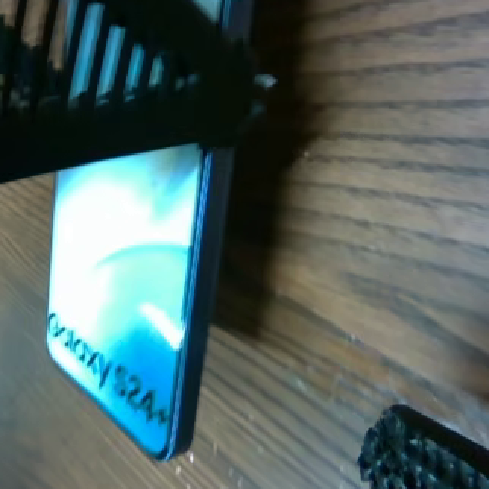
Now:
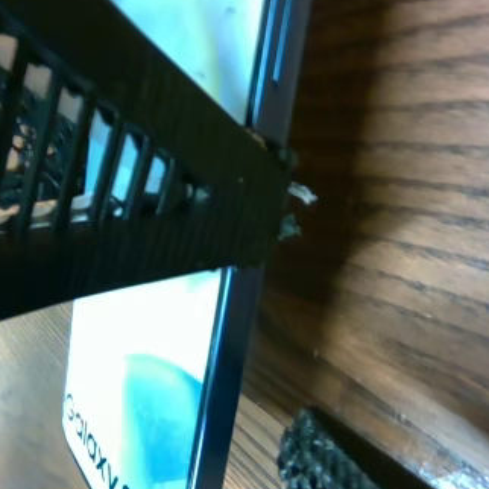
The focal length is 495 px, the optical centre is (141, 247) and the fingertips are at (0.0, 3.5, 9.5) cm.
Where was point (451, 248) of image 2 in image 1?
[389, 187]
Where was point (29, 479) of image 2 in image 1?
[0, 456]
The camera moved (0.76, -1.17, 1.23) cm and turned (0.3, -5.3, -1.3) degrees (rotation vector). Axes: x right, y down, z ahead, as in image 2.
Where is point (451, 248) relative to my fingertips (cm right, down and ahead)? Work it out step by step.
Match in image 1: (389, 187)
Lens distortion: small
With the camera's turn undone = (389, 187) rotated by (-0.3, 5.3, 1.3) degrees = (450, 193)
Shift in y = 193 - 248 = -55 px
Pixels from centre = 193 - 247 = -54 px
Depth = (focal length · move down - pixels from centre · move ahead) / shift = (495 · (-1.17) - (-54) · 1.23) / (-55) = (-579.15 - (-66.42)) / (-55) = -512.73 / (-55) = 9.3 cm
Right of the camera = (x - centre x) · depth / focal length = (451 - 141) · 9.3 / 495 = 5.8 cm
Down from the camera = (y - centre y) · depth / focal length = (248 - 247) · 9.3 / 495 = 0.0 cm
From the fingertips = (right, down, depth) - fingertips = (5.8, 0.0, 9.3) - (0.0, 3.5, 9.5) = (5.8, -3.5, -0.2) cm
Between the fingers? no
